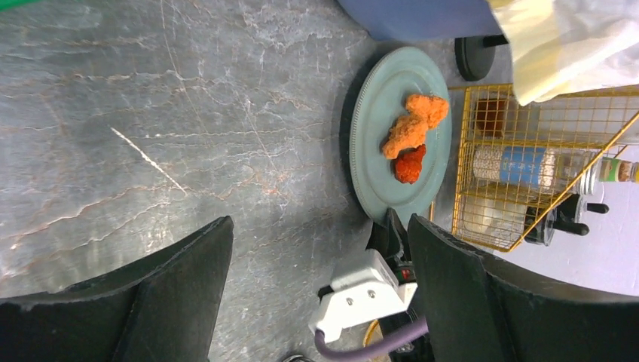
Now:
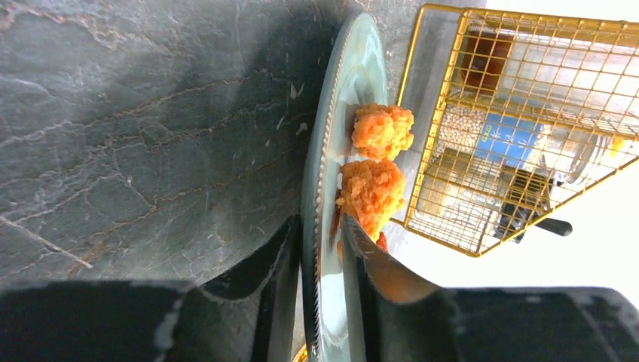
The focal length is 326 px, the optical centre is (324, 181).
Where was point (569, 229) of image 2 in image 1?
[585, 229]
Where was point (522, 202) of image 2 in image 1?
[539, 204]
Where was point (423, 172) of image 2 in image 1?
[460, 189]
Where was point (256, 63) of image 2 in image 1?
[341, 112]
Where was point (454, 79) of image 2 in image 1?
[470, 124]
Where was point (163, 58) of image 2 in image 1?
[309, 108]
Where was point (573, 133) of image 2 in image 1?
[567, 151]
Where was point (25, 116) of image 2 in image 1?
[276, 122]
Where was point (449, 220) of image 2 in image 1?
[487, 225]
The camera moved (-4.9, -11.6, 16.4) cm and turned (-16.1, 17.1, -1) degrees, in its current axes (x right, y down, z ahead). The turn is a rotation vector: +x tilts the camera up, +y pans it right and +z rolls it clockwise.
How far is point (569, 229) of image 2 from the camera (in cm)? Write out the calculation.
Match in image 1: (585, 229)
Lens distortion: small
Corrected for the turn = (585, 229) rotated by (16.1, -17.1, 1) degrees = (452, 139)
Shift in x = 452 − 569 = -117 px
Pixels from centre = 452 − 324 = 128 px
Depth = (focal length × move right − pixels from centre × move ahead) ÷ shift = (326 × (-4.9) − 128 × 16.4) ÷ (-117) = (-1597.4 − 2099.2) ÷ (-117) = -3696.6 ÷ (-117) = 31.6 cm
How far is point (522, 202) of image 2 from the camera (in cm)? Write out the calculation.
Match in image 1: (539, 204)
Lens distortion: small
Corrected for the turn = (539, 204) rotated by (16.1, -17.1, 1) degrees = (422, 116)
Shift in x = 422 − 522 = -100 px
Pixels from centre = 422 − 324 = 98 px
Depth = (focal length × move right − pixels from centre × move ahead) ÷ shift = (326 × (-4.9) − 98 × 16.4) ÷ (-100) = (-1597.4 − 1607.2) ÷ (-100) = -3204.6 ÷ (-100) = 32.0 cm
